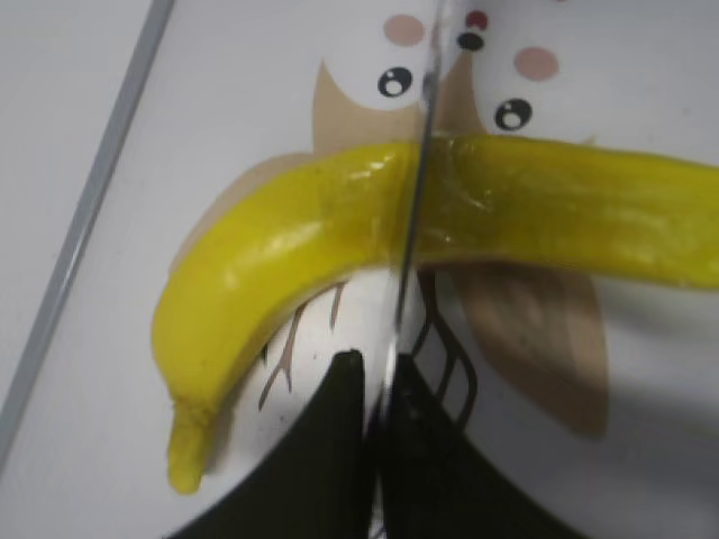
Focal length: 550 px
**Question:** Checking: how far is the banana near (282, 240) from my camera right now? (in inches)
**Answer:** 6.4

